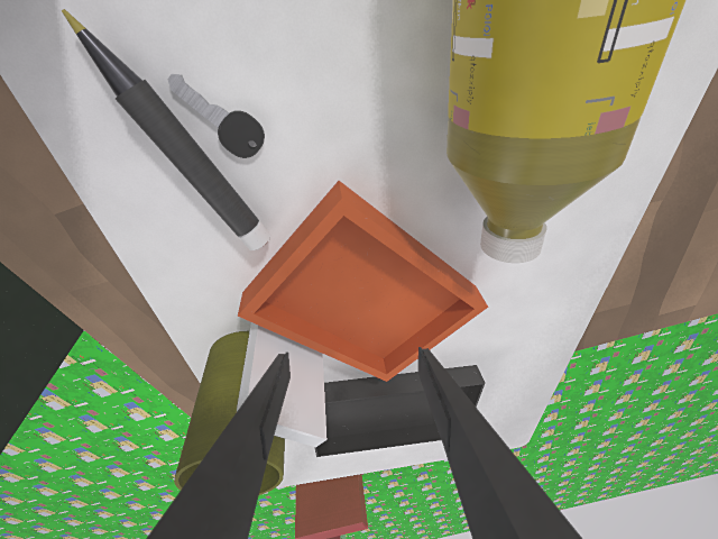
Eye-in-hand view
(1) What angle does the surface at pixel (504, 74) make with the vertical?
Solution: 41 deg
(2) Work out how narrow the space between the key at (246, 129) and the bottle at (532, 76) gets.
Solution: 8.5 centimeters
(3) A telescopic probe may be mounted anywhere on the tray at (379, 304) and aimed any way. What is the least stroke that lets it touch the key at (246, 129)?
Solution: 4.1 centimeters
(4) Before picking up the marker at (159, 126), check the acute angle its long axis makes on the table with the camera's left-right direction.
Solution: 64 deg
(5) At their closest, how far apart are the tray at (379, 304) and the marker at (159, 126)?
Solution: 1.1 centimeters
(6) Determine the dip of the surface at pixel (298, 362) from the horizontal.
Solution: 90 deg
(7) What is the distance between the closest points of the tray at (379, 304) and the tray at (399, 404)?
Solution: 2.4 centimeters
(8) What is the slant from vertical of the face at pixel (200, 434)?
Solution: 0 deg
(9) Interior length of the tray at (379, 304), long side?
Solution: 11.6 centimeters
